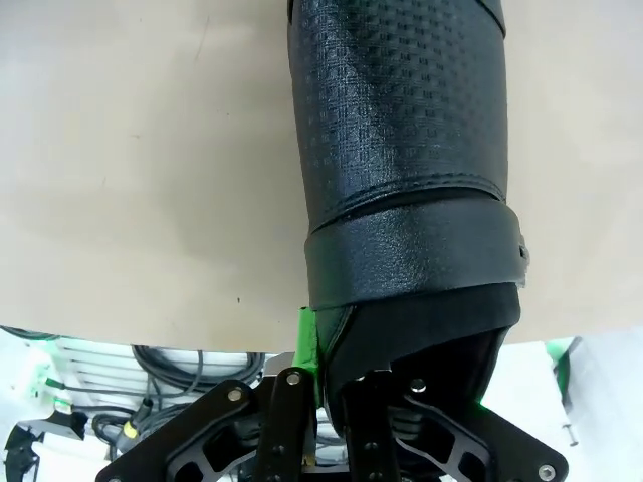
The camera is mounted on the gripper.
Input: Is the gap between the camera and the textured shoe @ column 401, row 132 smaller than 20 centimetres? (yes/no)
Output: Yes
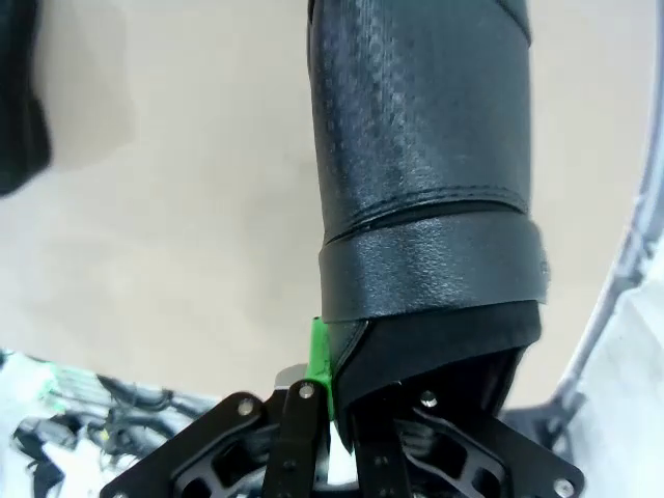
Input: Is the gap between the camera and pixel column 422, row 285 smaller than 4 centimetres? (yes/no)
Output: No
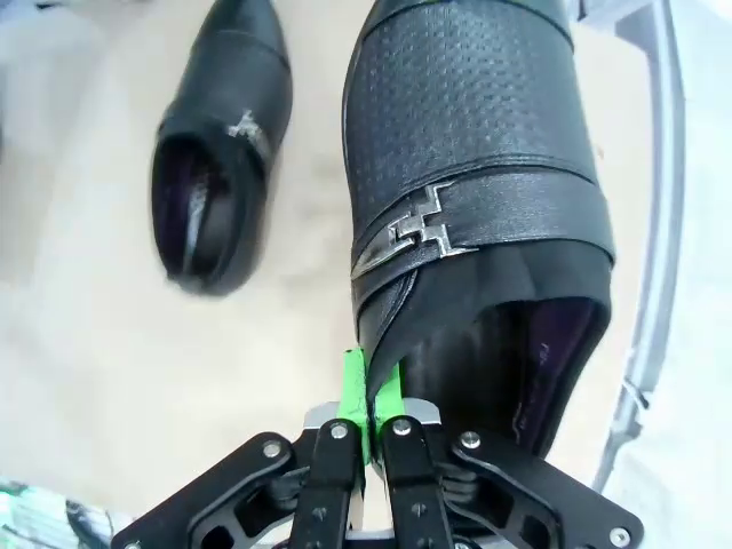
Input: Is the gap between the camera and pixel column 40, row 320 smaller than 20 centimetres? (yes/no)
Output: No
